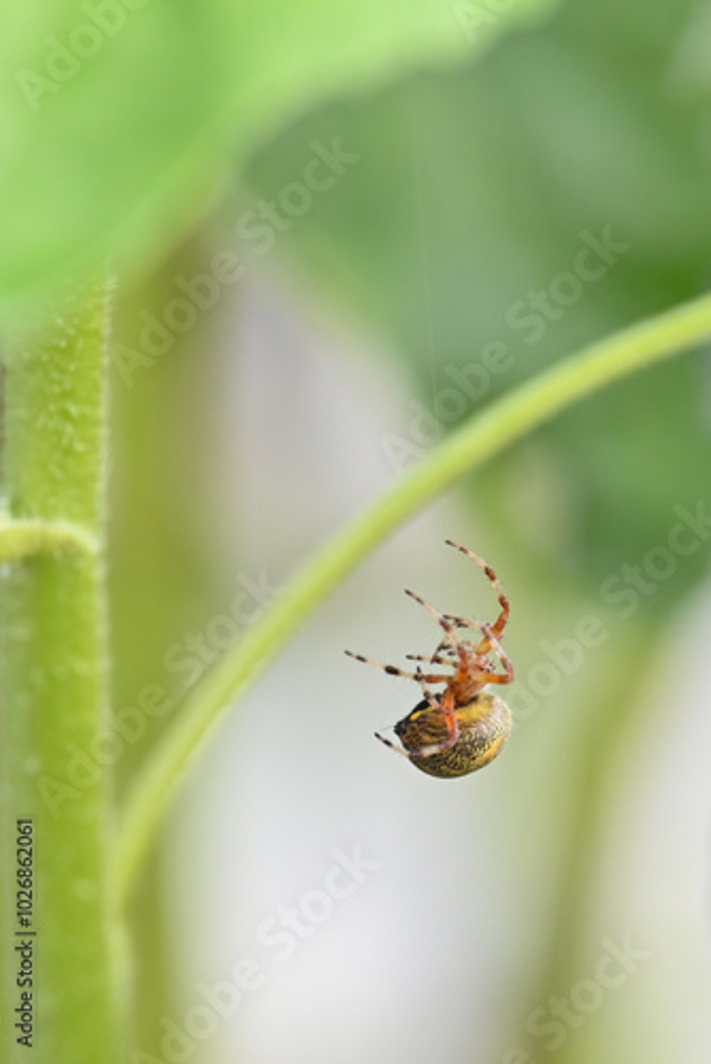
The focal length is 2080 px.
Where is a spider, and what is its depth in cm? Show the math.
Location: (463, 696)
Endpoints: (441, 775), (482, 558)
Apparent size = √((482 - 441)² + (775 - 558)²) = 221 px
Actual size ≈ 2.4 cm
Distance from the camera = focal length × actual size / apparent size = 2080 × 2.4 / 221 = 22.6 cm
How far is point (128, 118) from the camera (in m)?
0.13
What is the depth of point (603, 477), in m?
0.25
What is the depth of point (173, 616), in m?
0.26
